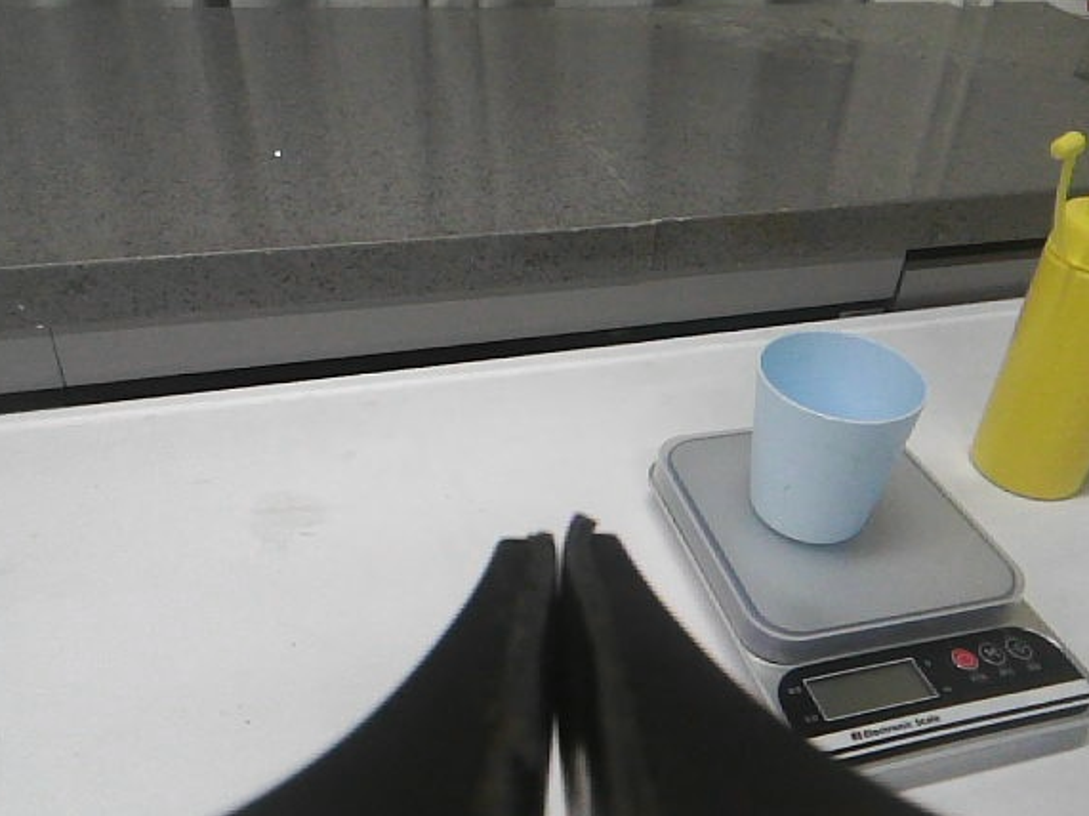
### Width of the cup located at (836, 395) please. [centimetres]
I'd put it at 6.4 cm.

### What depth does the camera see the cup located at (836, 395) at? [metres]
The depth is 0.457 m.

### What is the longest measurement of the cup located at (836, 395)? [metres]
Looks like 0.099 m.

